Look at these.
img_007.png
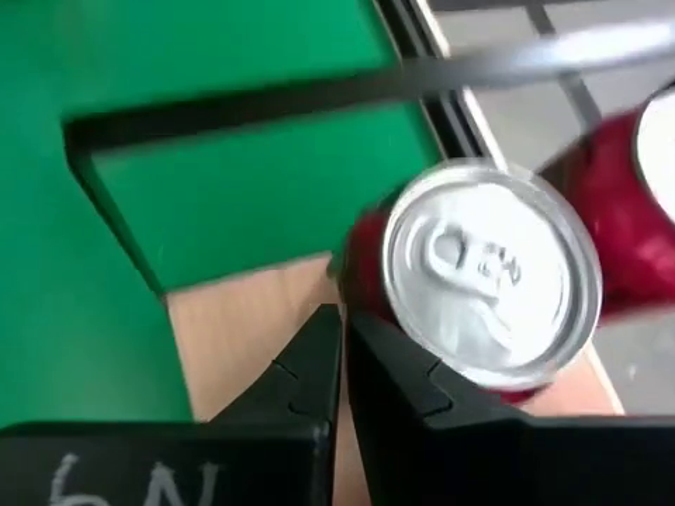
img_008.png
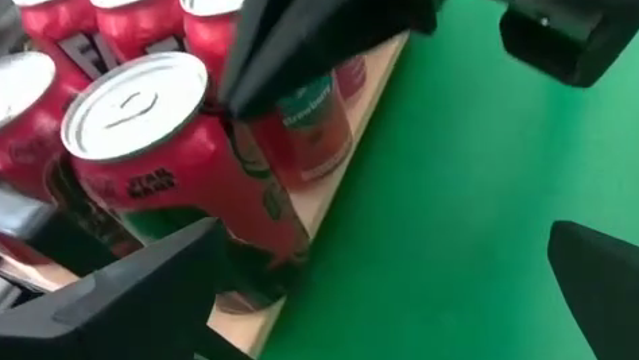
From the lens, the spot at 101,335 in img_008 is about 6.4 cm away.
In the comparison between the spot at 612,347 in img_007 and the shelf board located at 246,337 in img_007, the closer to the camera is the shelf board located at 246,337 in img_007.
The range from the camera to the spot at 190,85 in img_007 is 30.3 cm.
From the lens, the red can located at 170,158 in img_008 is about 15.8 cm away.
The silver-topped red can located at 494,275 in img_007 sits 10.7 cm from the camera.
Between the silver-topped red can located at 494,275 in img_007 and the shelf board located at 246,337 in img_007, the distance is 13.4 cm.
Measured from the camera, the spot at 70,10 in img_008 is 25.1 cm away.
